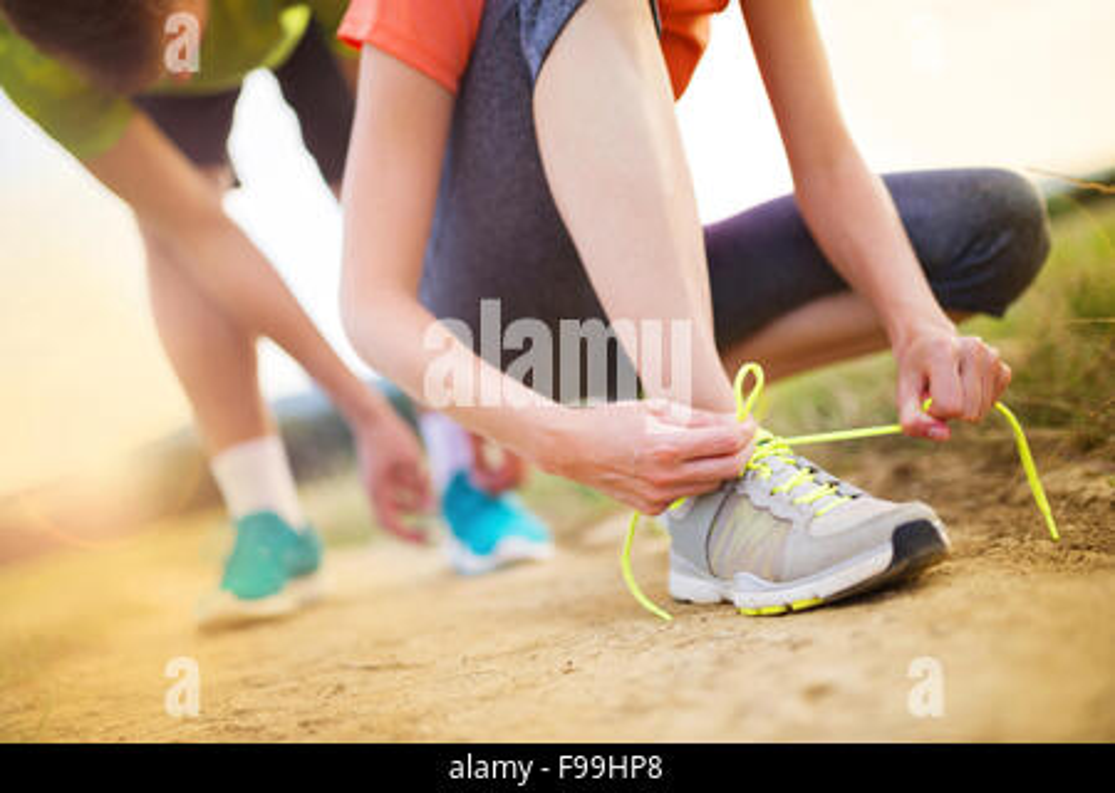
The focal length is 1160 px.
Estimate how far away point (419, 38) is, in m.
0.913
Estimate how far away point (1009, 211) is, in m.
1.086
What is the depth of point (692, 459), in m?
0.845
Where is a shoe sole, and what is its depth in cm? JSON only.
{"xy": [823, 583], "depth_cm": 82.7}
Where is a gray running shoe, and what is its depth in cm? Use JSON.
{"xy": [794, 538], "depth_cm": 83.6}
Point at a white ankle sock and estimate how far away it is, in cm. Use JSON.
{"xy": [258, 479], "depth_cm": 140.2}
